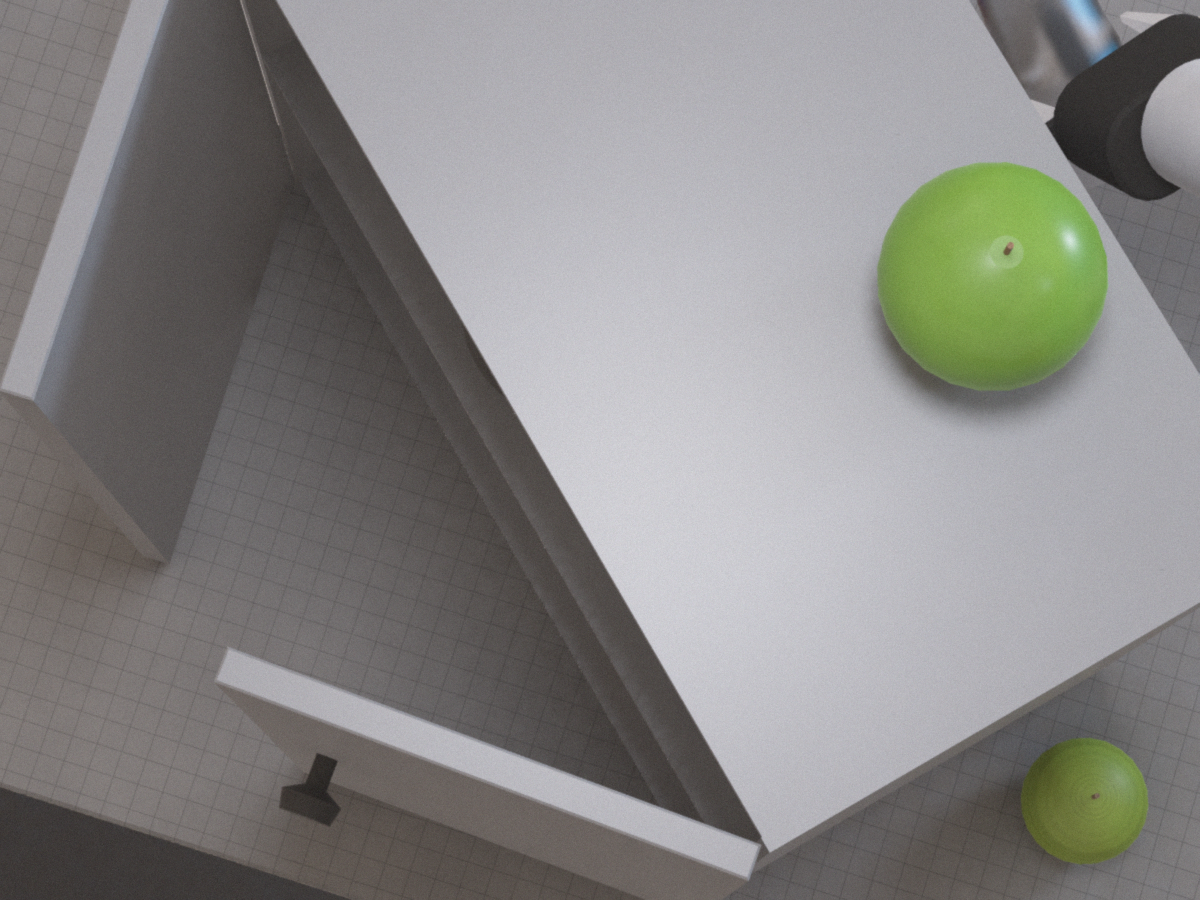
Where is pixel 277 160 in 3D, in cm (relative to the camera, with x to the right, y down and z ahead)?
(-16.1, -14.4, 163.2)

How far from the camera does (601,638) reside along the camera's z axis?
144.1cm

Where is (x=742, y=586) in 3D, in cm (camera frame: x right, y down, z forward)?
(5.3, 5.1, 122.2)

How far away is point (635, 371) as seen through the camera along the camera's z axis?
1.235 metres

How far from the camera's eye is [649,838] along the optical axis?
47.45 inches

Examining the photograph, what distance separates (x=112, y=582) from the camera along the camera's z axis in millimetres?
1672

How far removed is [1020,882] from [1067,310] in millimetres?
552

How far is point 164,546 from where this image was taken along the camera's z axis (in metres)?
1.638

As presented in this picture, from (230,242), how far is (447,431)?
0.177 m

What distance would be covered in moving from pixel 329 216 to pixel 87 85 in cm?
14.7

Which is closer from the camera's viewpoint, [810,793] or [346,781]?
[810,793]

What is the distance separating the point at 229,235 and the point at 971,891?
496mm

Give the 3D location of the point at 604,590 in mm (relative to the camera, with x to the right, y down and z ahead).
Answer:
(2, 62, 1445)

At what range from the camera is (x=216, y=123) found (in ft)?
4.711

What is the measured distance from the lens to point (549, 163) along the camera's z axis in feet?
4.096

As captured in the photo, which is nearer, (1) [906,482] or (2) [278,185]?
(1) [906,482]

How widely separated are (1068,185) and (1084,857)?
0.477m

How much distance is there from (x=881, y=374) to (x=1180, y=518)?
0.407 ft

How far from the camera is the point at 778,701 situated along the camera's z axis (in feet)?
3.985

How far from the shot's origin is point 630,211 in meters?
1.246

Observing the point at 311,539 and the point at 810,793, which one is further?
the point at 311,539
